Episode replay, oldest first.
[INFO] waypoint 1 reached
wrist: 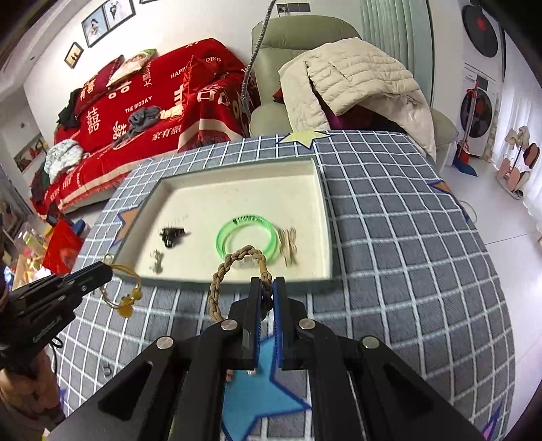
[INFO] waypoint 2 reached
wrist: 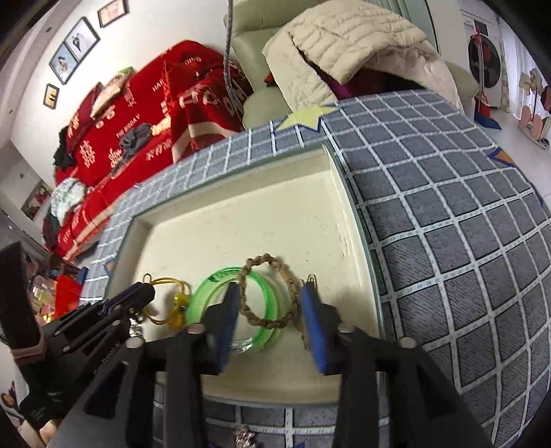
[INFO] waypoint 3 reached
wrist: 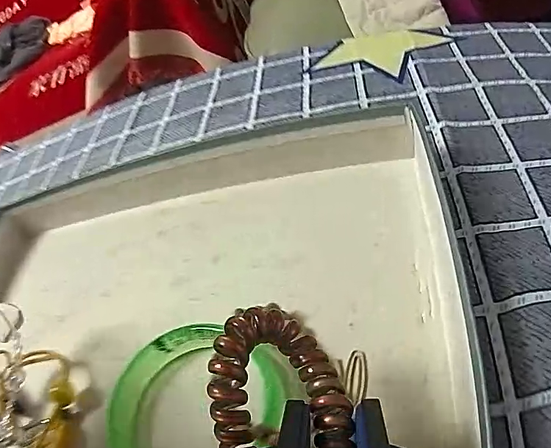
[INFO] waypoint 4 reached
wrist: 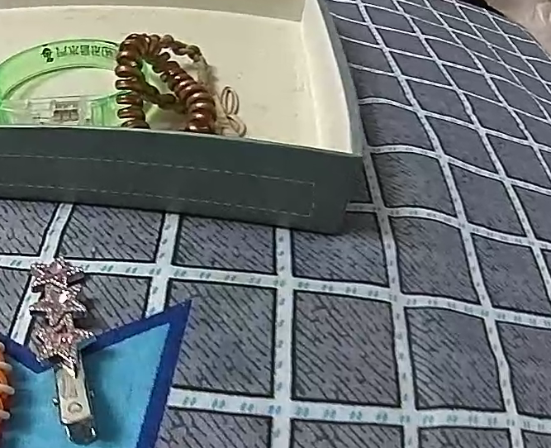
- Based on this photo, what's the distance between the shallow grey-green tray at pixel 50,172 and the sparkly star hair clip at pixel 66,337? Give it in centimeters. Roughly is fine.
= 6
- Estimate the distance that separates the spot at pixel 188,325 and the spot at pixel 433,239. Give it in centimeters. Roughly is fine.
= 10
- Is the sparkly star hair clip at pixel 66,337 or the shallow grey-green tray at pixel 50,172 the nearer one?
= sparkly star hair clip
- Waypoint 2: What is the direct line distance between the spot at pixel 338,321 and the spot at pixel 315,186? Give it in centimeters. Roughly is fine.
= 15
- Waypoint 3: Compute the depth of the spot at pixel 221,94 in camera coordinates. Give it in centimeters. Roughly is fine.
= 36
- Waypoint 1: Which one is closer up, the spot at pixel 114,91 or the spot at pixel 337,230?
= spot at pixel 337,230
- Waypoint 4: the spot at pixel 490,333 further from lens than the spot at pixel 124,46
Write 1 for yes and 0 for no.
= 0
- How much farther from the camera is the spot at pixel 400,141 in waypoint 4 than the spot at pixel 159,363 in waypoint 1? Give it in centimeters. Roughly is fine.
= 19
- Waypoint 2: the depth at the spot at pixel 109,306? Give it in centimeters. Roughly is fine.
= 14
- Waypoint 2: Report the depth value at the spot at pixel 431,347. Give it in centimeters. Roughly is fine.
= 9
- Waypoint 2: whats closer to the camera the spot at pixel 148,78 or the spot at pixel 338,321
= spot at pixel 338,321
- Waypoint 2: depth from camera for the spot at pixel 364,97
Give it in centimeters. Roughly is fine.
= 28
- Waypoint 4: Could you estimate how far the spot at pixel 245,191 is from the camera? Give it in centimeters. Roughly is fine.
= 17
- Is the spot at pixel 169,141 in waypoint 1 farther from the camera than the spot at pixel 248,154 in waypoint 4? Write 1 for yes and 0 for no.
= 1
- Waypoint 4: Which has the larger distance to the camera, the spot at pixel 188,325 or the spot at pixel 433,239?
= spot at pixel 433,239
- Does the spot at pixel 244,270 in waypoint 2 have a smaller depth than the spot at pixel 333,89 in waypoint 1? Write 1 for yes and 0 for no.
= 1
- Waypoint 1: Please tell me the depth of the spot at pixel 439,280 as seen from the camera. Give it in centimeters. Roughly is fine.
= 18
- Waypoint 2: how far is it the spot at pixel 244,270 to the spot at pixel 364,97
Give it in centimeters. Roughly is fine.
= 35
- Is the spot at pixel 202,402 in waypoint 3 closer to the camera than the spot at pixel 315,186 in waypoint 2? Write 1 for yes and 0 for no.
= 1
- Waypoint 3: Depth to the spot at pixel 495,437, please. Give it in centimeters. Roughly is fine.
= 13
